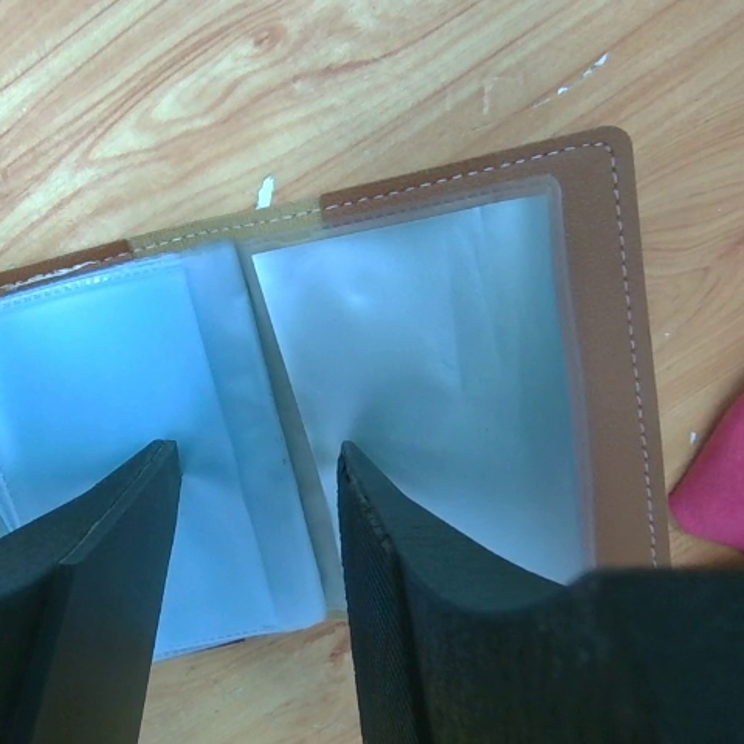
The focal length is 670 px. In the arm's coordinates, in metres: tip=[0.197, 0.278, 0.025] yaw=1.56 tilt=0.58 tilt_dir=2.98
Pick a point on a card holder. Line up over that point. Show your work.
Card holder: at (617, 310)
Going straight down, the gripper lands at: (251, 455)
Error right in the image ≈ 0.071 m
Error up in the image ≈ 0.035 m
Image right, in the arm's axes = (cos(yaw), sin(yaw)) = (cos(1.56), sin(1.56)) = (0.011, 1.000)
Image up, in the arm's axes = (-sin(yaw), cos(yaw)) = (-1.000, 0.011)
Move = error right × image right + error up × image up = 0.071 × (0.011, 1.000) + 0.035 × (-1.000, 0.011) = (-0.034, 0.071) m
Goal = tip + move = (0.197, 0.278) + (-0.034, 0.071) = (0.163, 0.349) m
Distance to move = √((-0.034)² + 0.071²) = 0.079 m
Lined up to begin with (within 0.02 m)? 0.079 ≥ 0.02, so no
